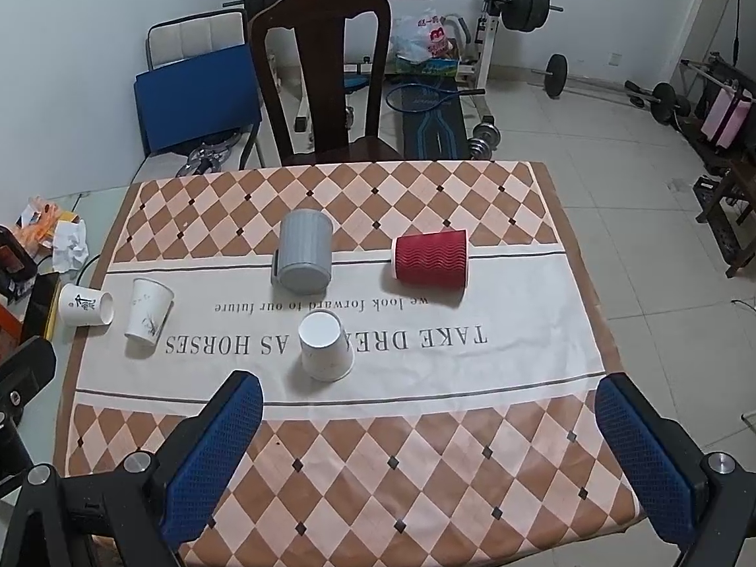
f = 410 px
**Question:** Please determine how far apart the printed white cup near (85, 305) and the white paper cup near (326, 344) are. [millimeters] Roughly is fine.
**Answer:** 412

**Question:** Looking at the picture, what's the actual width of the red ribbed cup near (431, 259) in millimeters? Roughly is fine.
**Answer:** 105

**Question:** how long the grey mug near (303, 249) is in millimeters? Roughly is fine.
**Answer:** 125

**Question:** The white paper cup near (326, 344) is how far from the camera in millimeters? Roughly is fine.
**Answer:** 444

